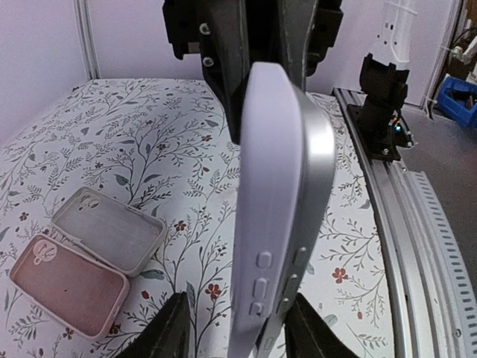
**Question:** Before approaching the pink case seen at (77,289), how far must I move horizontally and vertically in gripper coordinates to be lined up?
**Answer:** left: 0.163 metres, down: 0.107 metres

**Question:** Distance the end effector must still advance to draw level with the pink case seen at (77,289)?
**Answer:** 0.075 metres

